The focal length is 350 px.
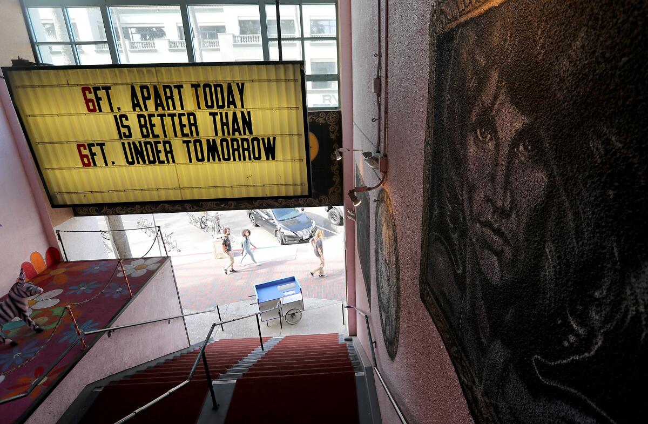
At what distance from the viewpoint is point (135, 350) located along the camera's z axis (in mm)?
5855

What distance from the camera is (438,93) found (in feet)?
4.46

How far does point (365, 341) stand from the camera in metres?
5.25

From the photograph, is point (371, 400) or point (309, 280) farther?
point (309, 280)

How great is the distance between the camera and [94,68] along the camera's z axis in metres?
4.71

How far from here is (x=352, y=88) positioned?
5543 mm

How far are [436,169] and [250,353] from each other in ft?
17.9

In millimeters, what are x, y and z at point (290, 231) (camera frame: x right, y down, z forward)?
(-1118, 662, 11602)

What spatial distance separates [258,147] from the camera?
5.15 metres

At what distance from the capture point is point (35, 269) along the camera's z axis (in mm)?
6035

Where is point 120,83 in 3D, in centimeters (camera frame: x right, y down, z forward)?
(-279, -175, 480)

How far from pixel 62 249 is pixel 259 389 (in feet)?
16.4

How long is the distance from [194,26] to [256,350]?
5725 millimetres

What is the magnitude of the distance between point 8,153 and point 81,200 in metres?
1.46

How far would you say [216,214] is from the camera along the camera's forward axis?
1348 cm

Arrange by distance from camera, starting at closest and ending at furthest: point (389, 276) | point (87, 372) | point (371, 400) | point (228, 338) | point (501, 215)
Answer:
point (501, 215)
point (389, 276)
point (371, 400)
point (87, 372)
point (228, 338)

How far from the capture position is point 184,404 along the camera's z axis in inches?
155

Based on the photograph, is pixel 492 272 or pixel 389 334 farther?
pixel 389 334

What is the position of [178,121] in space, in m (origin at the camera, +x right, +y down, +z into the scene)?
(-2.06, -1.29, 4.96)

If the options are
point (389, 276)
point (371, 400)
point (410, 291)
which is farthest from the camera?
point (371, 400)

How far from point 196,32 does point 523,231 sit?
6.67 metres

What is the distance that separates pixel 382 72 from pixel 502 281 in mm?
2227

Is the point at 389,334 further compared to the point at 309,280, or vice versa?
the point at 309,280
